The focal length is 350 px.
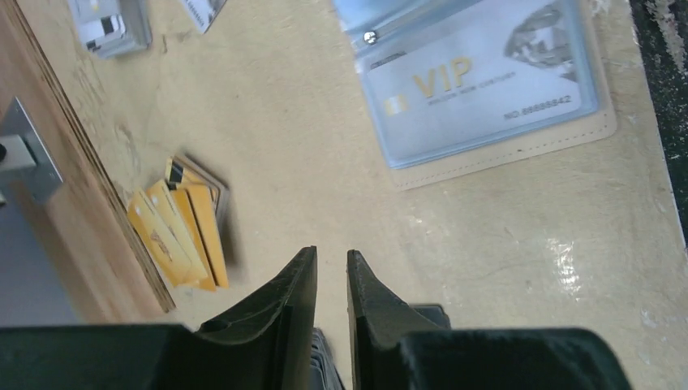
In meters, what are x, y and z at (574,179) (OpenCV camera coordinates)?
(0.101, -0.008, 0.155)

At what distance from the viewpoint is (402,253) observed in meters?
0.210

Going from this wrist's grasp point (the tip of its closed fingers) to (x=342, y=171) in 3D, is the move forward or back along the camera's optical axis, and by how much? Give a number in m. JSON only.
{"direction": "forward", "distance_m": 0.065}

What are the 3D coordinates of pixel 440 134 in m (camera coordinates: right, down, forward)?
(0.046, -0.032, 0.176)

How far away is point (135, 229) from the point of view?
1.167 ft

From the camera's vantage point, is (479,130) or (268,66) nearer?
(479,130)

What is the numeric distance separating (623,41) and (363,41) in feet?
0.368

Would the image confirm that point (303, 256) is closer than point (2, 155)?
Yes

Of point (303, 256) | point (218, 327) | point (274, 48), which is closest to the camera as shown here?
point (218, 327)

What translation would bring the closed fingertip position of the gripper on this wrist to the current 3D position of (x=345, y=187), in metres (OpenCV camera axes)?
(0.005, -0.031, 0.068)

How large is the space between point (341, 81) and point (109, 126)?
0.831 feet

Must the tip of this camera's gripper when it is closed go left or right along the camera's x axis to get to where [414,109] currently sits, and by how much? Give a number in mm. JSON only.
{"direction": "right", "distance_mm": 41}

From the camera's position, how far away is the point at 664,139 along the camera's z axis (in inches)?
5.89

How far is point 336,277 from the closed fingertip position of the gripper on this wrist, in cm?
9.9

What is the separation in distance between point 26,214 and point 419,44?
21.67 inches

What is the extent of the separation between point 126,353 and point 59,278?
587 mm

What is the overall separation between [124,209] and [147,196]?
0.281ft

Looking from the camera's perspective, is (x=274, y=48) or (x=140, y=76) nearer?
(x=274, y=48)

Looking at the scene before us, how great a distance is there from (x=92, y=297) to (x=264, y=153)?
366 millimetres

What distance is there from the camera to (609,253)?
6.20 inches

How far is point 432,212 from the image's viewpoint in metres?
0.193

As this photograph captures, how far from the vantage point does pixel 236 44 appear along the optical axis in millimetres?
223

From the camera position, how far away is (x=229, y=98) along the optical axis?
0.786 ft

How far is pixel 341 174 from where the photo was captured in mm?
214

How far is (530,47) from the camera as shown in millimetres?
148

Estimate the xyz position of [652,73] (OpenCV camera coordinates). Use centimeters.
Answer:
(12.7, -5.2, 14.5)

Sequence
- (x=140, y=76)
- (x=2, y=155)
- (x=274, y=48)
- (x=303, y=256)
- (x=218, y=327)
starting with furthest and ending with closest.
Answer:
(x=2, y=155) → (x=140, y=76) → (x=274, y=48) → (x=303, y=256) → (x=218, y=327)
